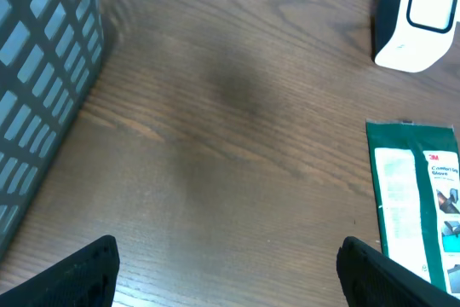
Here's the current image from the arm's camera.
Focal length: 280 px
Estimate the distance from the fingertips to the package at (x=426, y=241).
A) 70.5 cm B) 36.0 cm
B
